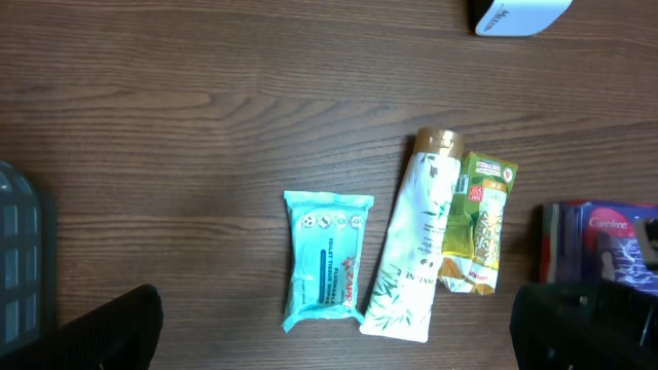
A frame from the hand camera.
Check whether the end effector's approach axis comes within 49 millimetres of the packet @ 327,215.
no

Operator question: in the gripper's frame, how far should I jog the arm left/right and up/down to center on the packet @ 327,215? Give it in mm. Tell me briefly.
You'd move 3 millimetres to the left and 92 millimetres down.

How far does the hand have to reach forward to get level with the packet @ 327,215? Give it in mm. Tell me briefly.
Approx. 202 millimetres.

